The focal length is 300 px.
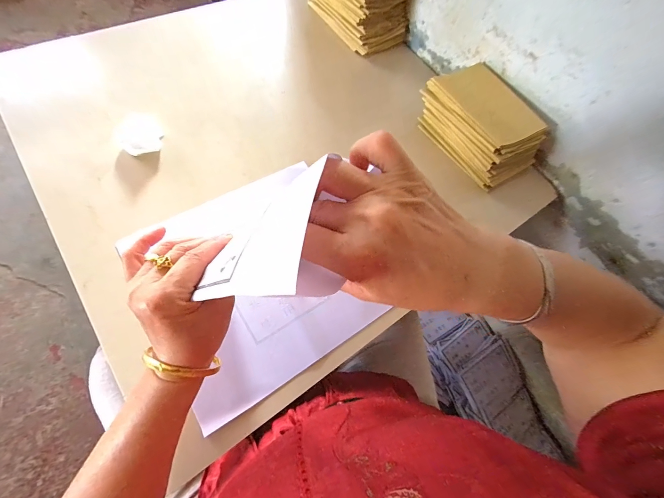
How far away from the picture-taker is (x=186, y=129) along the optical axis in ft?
1.814

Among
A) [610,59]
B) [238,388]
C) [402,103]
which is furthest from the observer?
[402,103]

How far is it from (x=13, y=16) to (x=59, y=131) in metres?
1.695

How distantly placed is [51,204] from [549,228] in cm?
94.6

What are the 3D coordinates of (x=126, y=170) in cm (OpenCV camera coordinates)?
(-34.2, -13.1, 49.5)

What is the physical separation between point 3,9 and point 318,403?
2.338 meters

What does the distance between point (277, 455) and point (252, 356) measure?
0.163 m

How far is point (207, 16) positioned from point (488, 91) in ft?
2.342

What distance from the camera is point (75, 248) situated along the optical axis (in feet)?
1.422

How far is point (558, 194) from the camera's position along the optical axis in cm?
62.6

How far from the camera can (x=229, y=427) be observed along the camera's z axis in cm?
38.5

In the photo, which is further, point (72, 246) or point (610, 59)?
point (610, 59)

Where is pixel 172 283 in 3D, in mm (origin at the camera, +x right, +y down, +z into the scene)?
(-117, 25, 217)

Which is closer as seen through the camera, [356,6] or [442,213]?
[442,213]

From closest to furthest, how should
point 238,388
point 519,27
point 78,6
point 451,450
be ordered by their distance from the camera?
point 451,450, point 238,388, point 519,27, point 78,6

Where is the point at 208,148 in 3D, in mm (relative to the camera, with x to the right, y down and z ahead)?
(-226, -184, 544)

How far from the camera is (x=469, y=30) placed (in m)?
0.611

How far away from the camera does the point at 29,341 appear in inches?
39.47

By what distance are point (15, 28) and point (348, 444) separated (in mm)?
2267

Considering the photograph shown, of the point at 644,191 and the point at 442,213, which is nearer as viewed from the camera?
the point at 442,213

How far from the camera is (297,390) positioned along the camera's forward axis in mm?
413

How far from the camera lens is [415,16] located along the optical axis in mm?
683

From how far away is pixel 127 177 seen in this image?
1.617ft
